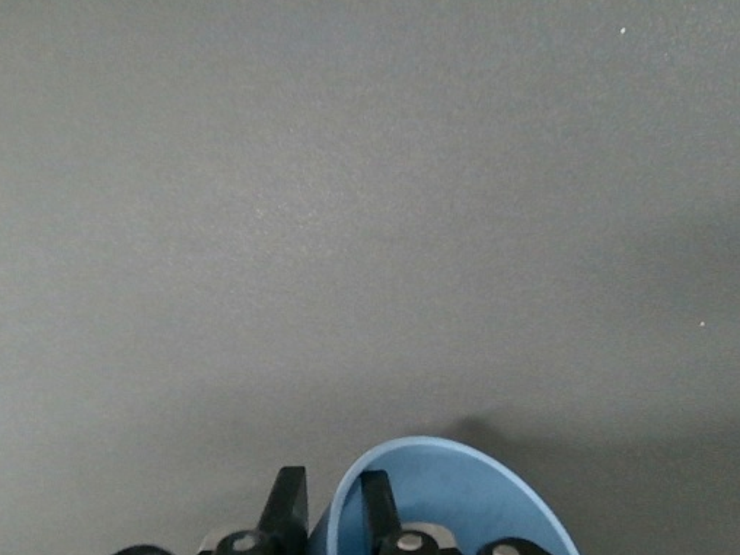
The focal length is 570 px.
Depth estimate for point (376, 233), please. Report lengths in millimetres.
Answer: 194mm
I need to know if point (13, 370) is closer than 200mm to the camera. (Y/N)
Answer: N
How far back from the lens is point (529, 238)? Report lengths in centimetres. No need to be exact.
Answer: 18cm
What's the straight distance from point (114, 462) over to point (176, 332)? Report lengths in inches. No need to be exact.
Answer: 3in
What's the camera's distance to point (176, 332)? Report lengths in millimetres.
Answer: 224mm
